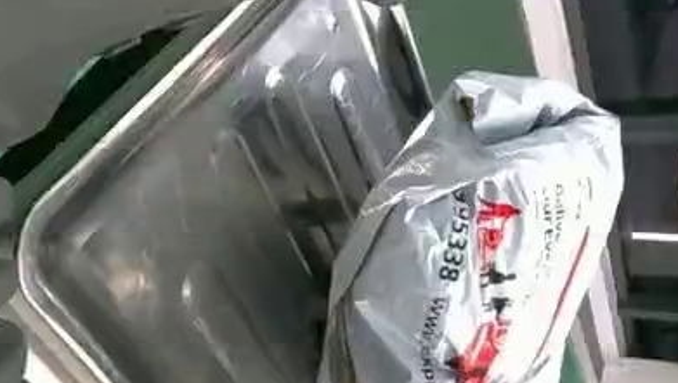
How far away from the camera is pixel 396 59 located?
1.196ft

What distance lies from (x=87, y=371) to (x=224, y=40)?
0.112 meters

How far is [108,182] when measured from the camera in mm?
214

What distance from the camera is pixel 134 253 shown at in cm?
22.2

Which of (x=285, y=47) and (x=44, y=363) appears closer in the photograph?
(x=44, y=363)

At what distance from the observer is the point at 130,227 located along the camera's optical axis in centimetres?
22.0

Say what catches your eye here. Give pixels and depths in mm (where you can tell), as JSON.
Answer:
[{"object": "parcel", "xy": [474, 264]}, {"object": "tray", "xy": [179, 283], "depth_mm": 238}]

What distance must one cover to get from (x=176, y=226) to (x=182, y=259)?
0.036 ft

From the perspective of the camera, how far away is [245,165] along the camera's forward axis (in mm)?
267

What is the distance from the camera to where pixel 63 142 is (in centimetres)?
21.0

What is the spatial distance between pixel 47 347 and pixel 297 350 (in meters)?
0.118

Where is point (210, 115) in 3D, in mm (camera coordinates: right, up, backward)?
(-41, 25, -249)

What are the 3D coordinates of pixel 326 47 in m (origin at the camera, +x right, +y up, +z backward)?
(-0.004, 0.060, -0.313)

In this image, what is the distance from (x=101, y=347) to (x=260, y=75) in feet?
0.364

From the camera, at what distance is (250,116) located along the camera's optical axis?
268 mm

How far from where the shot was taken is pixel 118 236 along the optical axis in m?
0.217
